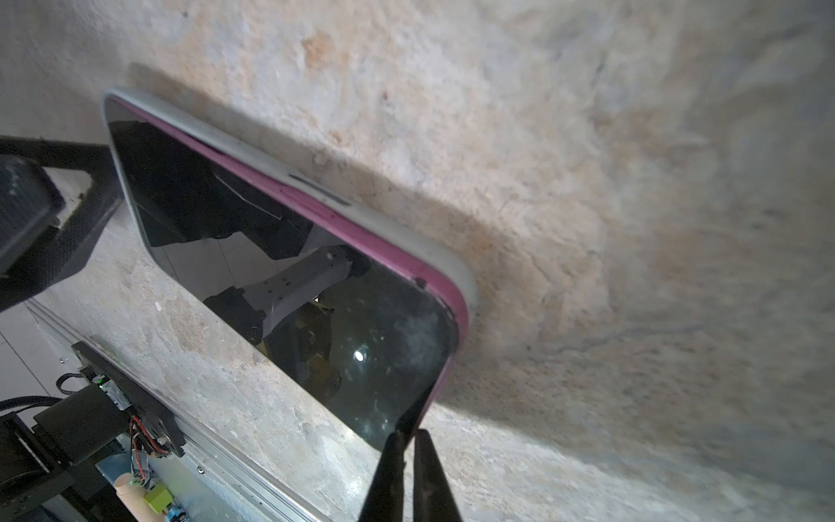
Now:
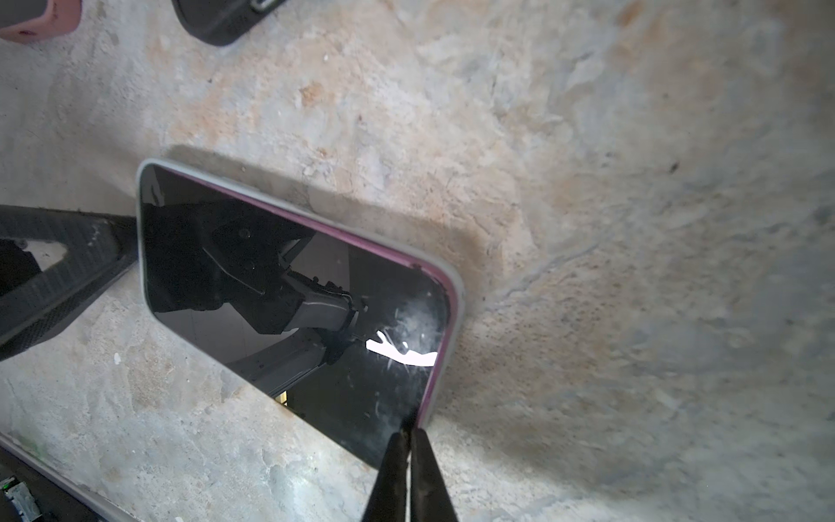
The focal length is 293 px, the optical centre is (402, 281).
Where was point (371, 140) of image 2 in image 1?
[400, 130]
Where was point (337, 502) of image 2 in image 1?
[362, 463]
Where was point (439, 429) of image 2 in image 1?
[461, 443]
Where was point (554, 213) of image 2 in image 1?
[650, 275]
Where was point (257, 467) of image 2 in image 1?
[291, 419]
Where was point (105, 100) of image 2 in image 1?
[72, 29]
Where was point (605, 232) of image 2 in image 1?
[720, 315]
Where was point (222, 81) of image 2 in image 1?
[200, 17]
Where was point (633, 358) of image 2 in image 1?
[706, 451]
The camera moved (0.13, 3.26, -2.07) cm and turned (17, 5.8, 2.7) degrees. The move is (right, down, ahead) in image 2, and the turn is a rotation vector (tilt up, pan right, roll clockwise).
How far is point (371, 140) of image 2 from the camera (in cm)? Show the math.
Same point in image 1: (400, 130)
Lens distortion: small, but non-square pixels can throw off triangulation
Depth ≈ 9.8 cm
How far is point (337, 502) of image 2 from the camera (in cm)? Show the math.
Same point in image 1: (362, 463)
Lens distortion: small, but non-square pixels can throw off triangulation
Depth ≈ 13.8 cm
